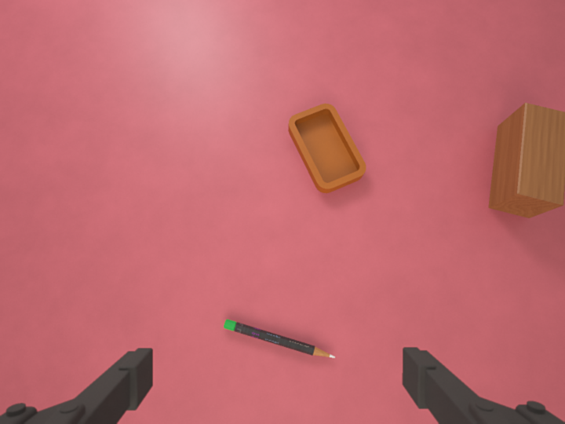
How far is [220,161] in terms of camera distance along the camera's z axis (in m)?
0.444

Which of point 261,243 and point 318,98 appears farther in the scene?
point 318,98

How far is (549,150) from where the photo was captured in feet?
1.285

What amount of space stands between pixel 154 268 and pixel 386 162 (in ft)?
1.016

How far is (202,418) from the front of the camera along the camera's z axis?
0.364 meters

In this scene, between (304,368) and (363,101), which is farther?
(363,101)

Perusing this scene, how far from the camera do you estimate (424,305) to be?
0.398m

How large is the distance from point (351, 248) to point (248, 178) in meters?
0.152

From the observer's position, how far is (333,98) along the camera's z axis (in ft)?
1.545

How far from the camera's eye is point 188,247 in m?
0.413

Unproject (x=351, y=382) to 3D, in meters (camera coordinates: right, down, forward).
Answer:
(0.074, 0.182, 0.375)

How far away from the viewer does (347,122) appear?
46.1cm

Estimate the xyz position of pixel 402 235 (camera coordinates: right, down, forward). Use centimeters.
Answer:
(14.3, 2.8, 42.1)

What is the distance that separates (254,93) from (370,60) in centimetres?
16.9

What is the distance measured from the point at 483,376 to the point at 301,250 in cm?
23.7

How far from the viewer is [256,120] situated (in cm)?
46.0

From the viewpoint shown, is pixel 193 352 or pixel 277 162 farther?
pixel 277 162
